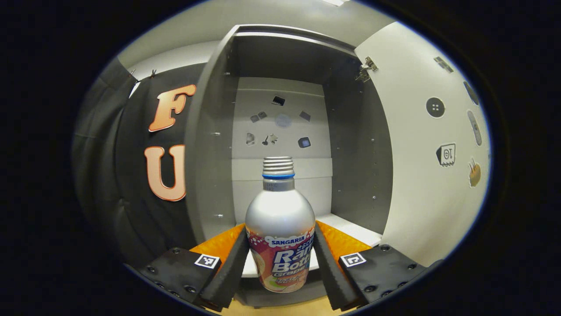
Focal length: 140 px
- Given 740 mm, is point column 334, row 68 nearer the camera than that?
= Yes
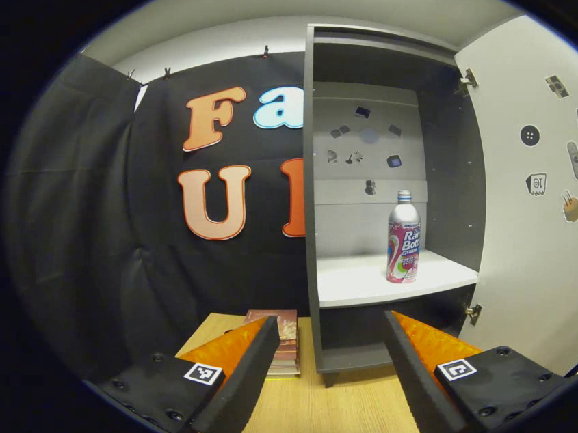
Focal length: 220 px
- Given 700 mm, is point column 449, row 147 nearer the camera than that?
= Yes
